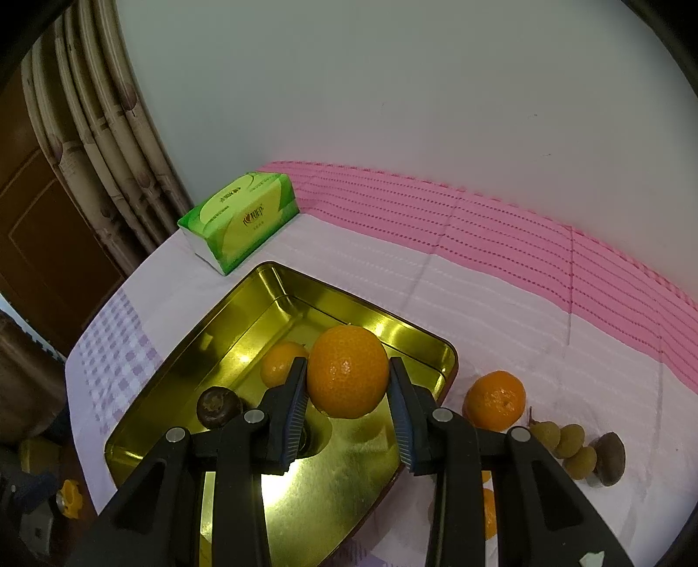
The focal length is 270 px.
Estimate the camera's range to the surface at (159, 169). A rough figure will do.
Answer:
around 0.77 m
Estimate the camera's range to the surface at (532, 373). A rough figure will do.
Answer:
around 0.17 m
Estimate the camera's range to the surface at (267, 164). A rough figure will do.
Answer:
around 0.52 m
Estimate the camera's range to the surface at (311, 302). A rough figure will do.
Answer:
around 0.23 m
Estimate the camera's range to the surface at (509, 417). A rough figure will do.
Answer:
around 0.13 m
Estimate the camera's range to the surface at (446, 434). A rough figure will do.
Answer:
around 0.07 m
